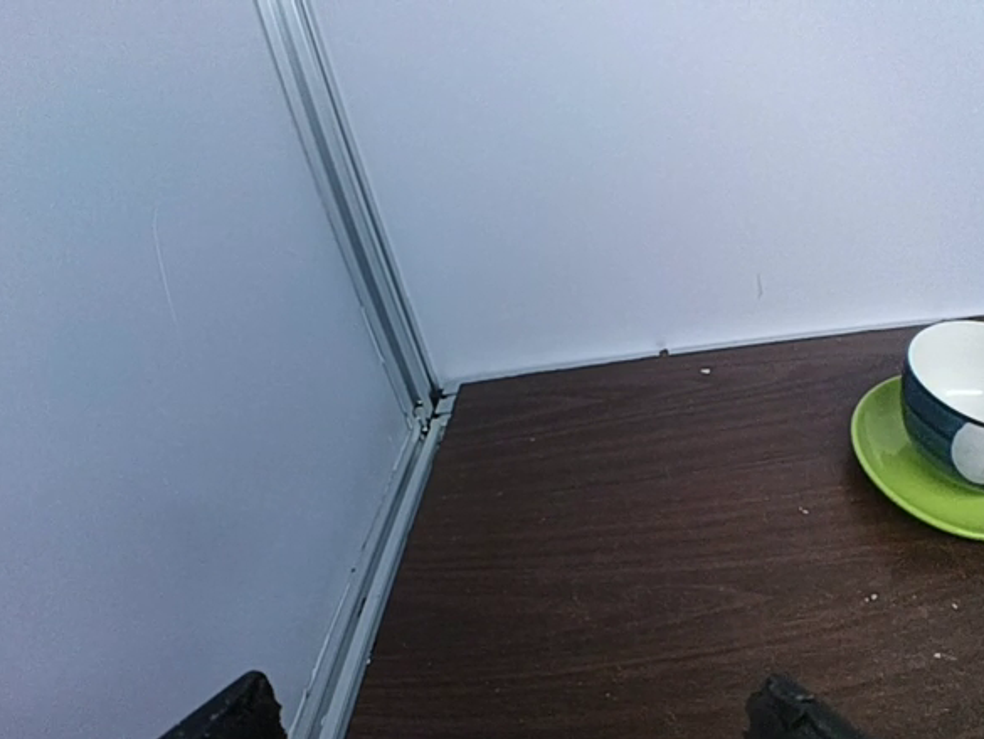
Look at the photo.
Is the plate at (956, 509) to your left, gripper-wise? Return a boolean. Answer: false
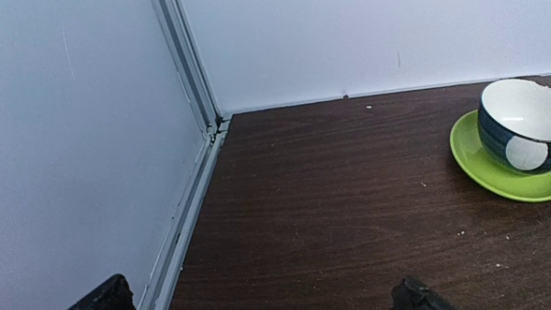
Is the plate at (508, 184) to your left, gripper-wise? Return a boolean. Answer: false
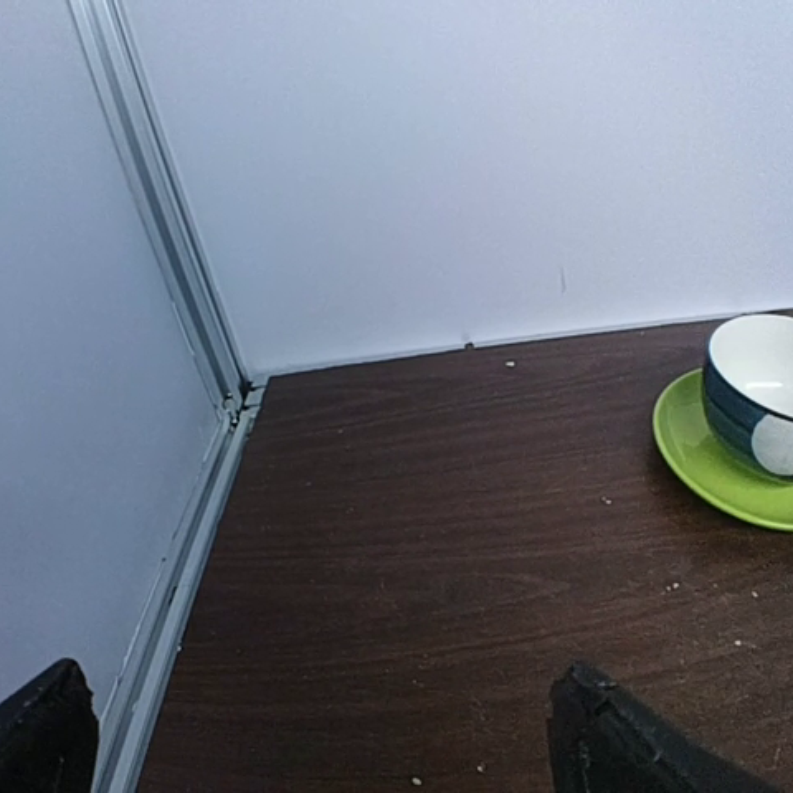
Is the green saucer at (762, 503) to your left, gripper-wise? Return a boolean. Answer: false
